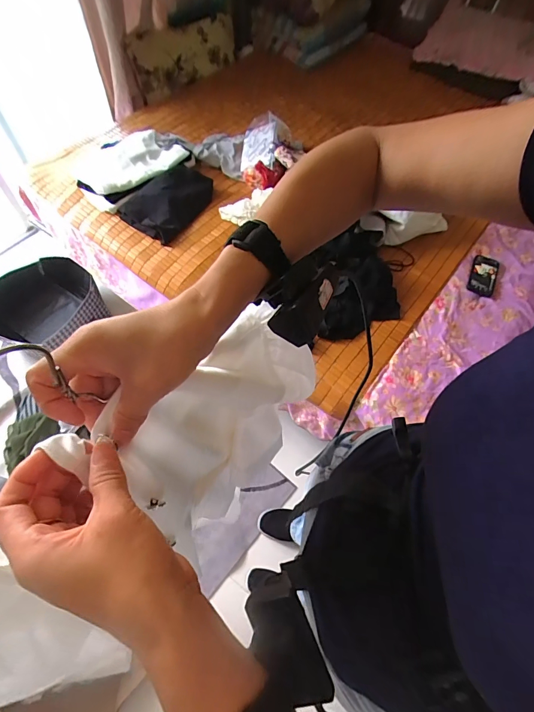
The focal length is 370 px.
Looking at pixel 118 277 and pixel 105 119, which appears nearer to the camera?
pixel 118 277

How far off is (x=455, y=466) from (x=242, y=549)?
1.132 m

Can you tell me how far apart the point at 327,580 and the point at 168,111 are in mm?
1773

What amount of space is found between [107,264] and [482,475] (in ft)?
4.593

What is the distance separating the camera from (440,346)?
3.527 ft

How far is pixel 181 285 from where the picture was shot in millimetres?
1177

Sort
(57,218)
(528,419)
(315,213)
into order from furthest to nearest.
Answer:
(57,218), (315,213), (528,419)

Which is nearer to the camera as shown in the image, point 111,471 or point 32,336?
point 111,471

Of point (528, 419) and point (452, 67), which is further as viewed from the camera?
point (452, 67)

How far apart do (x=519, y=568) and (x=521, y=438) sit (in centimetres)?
6.2

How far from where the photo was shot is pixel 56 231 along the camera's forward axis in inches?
55.93

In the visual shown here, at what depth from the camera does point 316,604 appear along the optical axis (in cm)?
37.9

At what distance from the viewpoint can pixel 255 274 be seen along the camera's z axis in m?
0.248

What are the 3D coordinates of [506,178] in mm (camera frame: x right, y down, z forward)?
(152, -113, 232)

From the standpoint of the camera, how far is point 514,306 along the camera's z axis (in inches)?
46.13

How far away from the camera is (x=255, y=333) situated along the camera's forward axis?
1.181 feet

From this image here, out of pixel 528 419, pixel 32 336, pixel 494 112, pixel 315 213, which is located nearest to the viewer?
pixel 528 419

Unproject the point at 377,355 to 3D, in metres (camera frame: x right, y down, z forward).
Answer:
(0.317, -0.001, 1.049)

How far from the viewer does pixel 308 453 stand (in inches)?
50.22

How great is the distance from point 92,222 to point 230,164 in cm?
56.0

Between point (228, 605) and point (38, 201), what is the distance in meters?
1.545

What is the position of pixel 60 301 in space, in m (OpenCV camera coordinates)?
(-0.920, -0.242, 1.628)

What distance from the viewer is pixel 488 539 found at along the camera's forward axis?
0.190m
